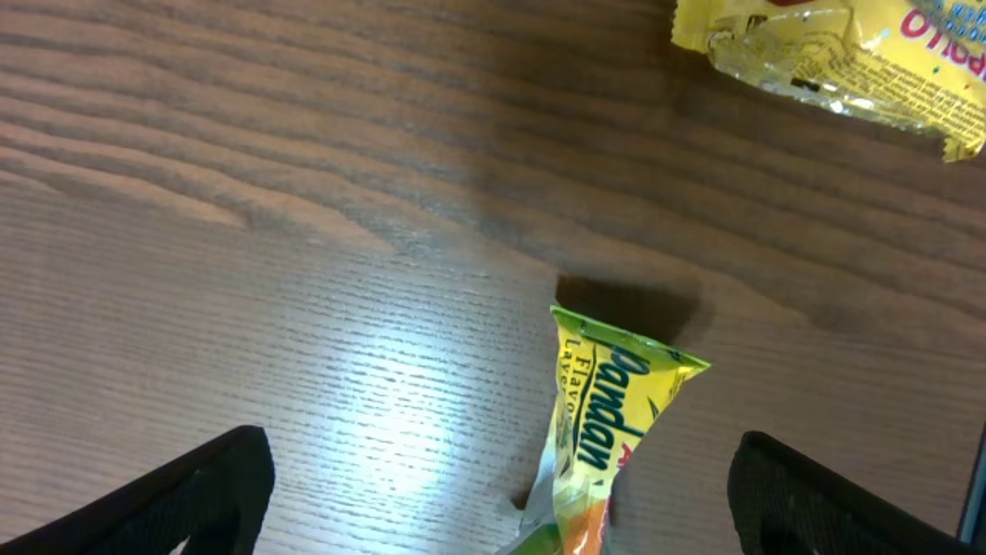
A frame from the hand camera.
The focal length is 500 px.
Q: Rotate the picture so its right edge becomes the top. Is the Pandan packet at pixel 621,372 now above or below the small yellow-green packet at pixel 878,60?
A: below
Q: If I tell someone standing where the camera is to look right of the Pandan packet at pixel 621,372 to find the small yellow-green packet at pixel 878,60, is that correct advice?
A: yes
